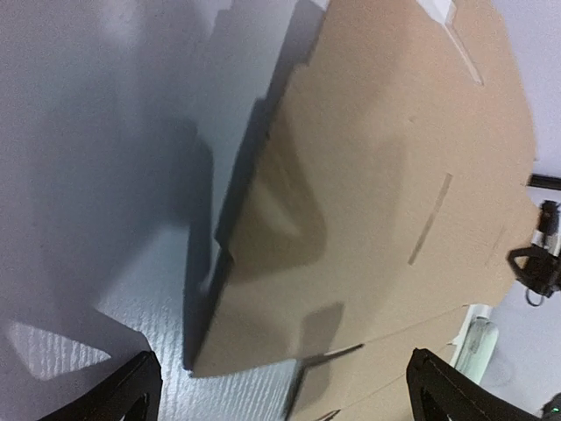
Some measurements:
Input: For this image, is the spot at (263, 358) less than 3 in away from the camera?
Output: No
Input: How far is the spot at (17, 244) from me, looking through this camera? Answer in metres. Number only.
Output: 0.07
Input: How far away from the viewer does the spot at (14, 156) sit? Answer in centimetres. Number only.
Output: 6
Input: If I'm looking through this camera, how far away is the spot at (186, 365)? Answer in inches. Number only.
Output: 4
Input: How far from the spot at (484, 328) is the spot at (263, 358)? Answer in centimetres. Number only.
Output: 50
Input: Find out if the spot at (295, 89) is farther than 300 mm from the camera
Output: No
